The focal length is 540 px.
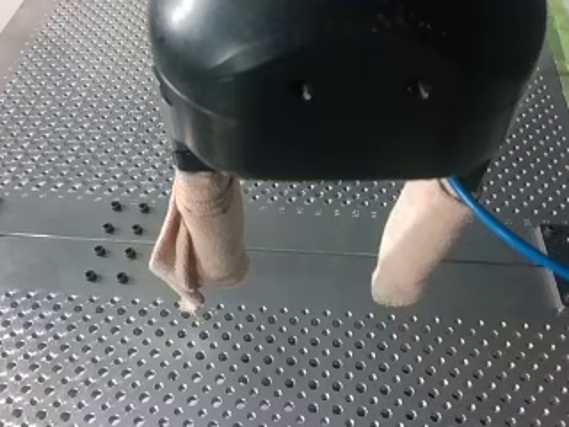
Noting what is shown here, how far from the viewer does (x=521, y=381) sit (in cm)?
45.6

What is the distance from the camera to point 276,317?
49.4 cm

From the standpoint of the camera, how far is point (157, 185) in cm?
60.3

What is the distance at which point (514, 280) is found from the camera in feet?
1.718

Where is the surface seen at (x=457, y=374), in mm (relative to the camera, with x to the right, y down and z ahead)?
(148, 138, 460)

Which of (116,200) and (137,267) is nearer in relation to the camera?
(137,267)

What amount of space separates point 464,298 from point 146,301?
300 millimetres

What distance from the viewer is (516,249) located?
0.548 metres

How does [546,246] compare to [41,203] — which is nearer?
[546,246]

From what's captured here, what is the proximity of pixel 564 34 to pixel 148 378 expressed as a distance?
757mm

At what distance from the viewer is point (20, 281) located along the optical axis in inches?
20.42

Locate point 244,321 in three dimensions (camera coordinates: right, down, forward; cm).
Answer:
(-3.7, 9.9, 49.2)

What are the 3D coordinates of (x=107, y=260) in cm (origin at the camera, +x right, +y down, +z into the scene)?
(-17.5, 4.7, 53.4)

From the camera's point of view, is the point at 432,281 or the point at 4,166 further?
the point at 4,166

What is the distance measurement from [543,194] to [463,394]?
0.266 meters

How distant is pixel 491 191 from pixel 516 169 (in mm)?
51

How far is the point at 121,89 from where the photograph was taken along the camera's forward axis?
0.715 m

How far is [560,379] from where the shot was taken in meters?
0.458

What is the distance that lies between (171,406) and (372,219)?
10.78 inches

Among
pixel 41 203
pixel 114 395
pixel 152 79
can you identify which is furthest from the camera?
pixel 152 79

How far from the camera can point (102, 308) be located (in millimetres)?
500

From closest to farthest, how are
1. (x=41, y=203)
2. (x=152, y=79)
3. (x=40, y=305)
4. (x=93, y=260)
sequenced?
(x=40, y=305), (x=93, y=260), (x=41, y=203), (x=152, y=79)

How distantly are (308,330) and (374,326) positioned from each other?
0.060 m
